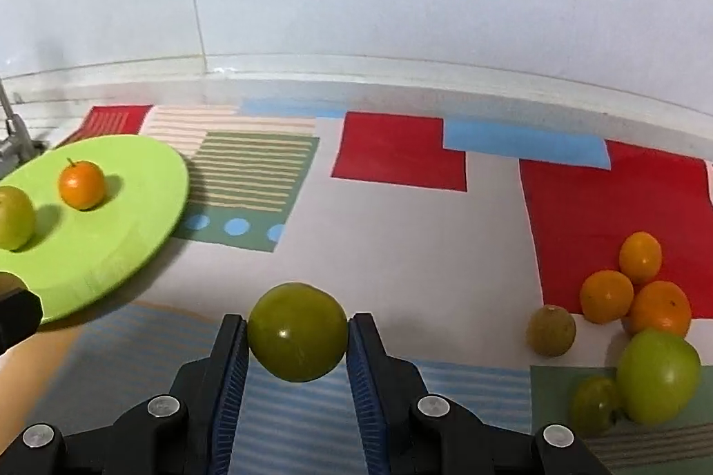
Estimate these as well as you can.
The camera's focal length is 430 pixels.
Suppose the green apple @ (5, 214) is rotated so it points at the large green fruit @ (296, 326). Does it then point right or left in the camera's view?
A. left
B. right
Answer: B. right
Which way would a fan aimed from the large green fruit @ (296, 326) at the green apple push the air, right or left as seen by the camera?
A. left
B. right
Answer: A. left
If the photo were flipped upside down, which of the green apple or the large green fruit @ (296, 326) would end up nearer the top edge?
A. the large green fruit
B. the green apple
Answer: A. the large green fruit
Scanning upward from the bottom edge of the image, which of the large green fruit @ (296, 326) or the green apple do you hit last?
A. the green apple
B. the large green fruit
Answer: A. the green apple
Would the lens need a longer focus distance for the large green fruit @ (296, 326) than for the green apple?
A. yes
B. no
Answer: B. no
